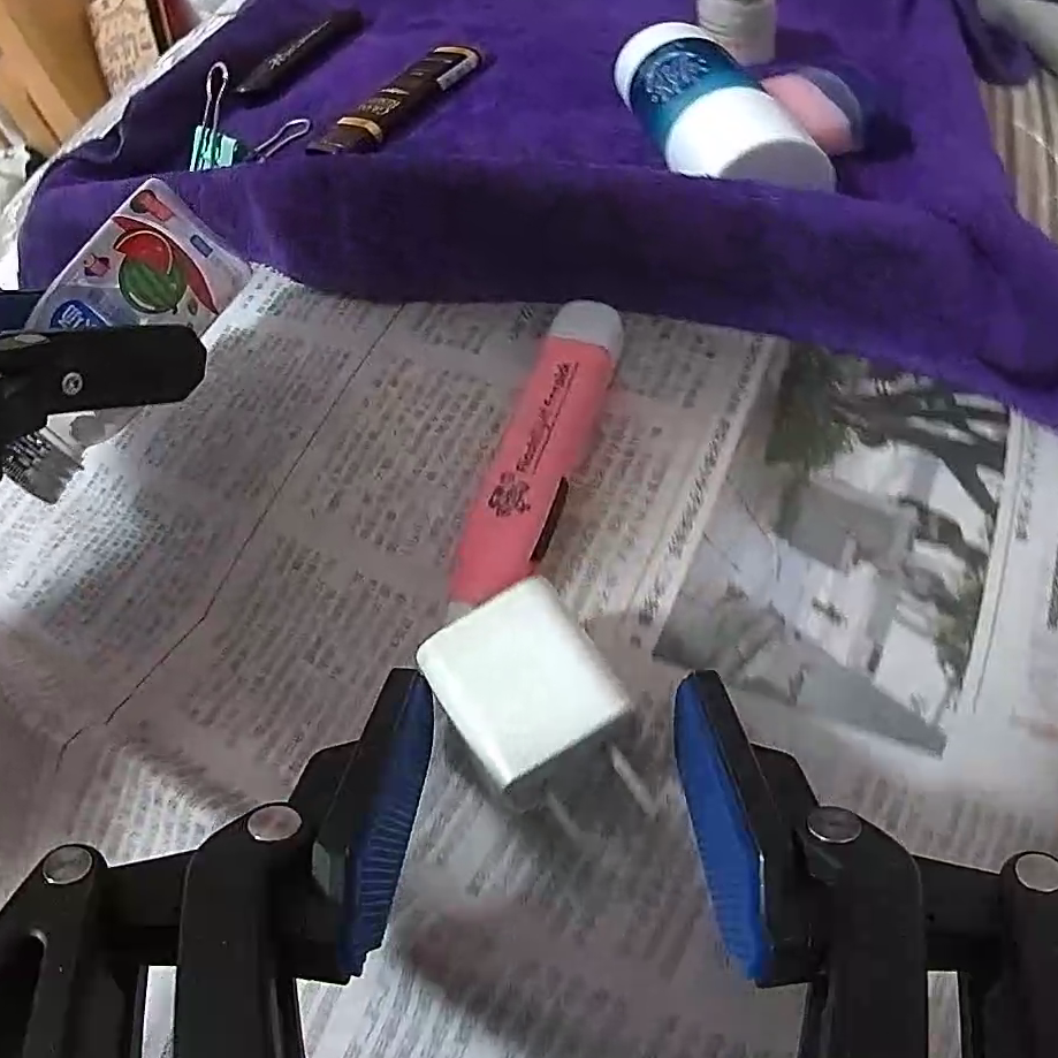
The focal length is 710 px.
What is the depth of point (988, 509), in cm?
13.0
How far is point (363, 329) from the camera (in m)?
0.186
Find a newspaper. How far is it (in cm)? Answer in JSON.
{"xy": [971, 611], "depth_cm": 12.1}
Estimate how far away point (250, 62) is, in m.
0.278
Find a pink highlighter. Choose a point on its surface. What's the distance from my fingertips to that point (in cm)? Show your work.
Where the fingertips would meet: at (560, 703), depth ≈ 12.9 cm
Pink highlighter: at (516, 508), depth ≈ 13.8 cm
Ahead = object depth - fingertip depth = 13.8 - 12.9 = 0.9 cm
Right of the fingertips ≈ -0.9 cm
Down from the fingertips ≈ -3.7 cm
Total distance = √(ahead² + right² + down²) = √(0.9² + (-0.9)² + (-3.7)²) = 3.9 cm
